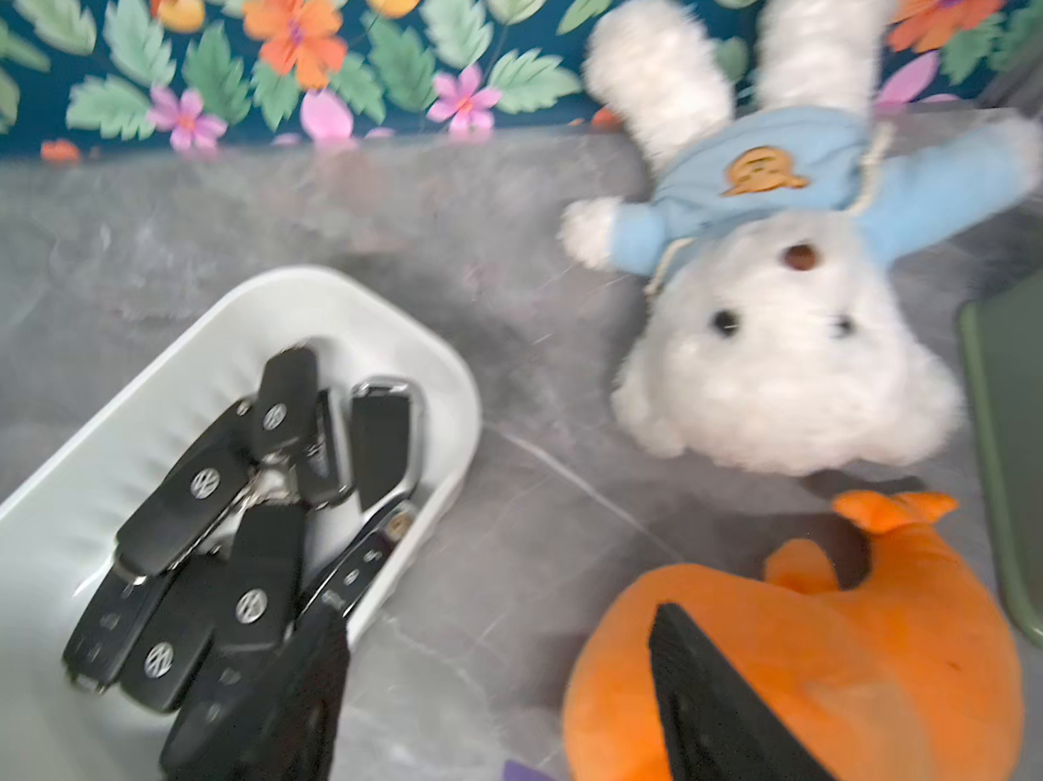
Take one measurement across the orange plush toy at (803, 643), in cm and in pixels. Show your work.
Physical size ~ 17.2 cm
Edge pixels: (587, 643), (1014, 643)
Size in pixels = 1014 - 587 = 427 px
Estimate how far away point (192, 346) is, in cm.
25.5
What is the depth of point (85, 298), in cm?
34.7
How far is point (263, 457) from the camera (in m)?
0.255
